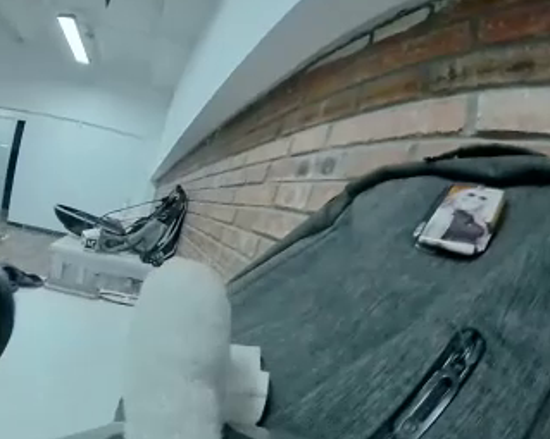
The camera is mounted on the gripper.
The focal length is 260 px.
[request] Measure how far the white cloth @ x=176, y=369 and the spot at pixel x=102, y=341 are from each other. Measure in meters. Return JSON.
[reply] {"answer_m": 0.466}
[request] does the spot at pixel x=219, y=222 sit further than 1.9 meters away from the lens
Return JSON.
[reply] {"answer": false}
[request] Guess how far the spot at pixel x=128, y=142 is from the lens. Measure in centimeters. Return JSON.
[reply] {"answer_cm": 379.5}
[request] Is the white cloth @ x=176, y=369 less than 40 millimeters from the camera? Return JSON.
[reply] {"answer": false}
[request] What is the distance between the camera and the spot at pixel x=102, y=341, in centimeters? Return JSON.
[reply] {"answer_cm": 38.6}
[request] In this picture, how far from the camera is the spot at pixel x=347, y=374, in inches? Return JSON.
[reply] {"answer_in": 3.9}
